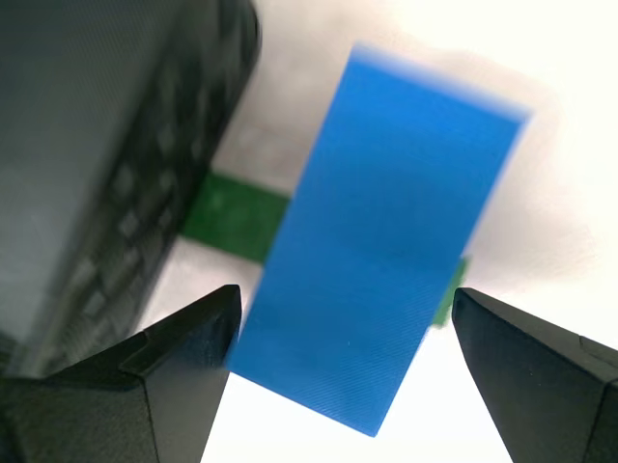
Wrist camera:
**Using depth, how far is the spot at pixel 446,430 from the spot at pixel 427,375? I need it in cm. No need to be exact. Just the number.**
2

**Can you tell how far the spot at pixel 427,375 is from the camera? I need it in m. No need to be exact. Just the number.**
0.14

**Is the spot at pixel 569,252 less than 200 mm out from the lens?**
Yes

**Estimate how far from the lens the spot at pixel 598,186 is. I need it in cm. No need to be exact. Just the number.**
13

